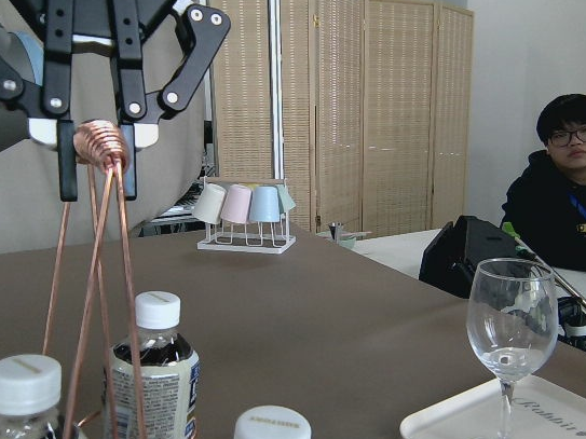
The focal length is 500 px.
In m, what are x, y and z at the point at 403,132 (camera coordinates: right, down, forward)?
(0.533, -0.423, 2.404)

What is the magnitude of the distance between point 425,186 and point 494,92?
3.222 feet

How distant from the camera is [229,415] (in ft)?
1.856

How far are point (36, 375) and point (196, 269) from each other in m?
0.893

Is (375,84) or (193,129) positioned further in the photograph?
(375,84)

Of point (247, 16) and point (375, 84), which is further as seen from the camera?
point (375, 84)

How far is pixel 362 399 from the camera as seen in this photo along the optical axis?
23.16 inches

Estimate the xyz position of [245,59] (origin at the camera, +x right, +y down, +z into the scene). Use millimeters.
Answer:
(-182, -617, 1944)

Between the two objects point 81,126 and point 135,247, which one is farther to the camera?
point 135,247

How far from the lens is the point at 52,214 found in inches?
71.13

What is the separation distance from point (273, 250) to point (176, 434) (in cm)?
88.3

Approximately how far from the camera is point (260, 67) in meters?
1.963

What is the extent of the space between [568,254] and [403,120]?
3.752 ft

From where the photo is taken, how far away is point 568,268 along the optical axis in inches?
55.00

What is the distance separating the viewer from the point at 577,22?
2.521m

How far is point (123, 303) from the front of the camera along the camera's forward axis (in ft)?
2.984

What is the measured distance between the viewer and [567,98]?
1536 mm

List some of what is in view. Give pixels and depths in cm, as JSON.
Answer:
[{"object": "coil-wrapped handle", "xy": [100, 140], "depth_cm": 21.1}]
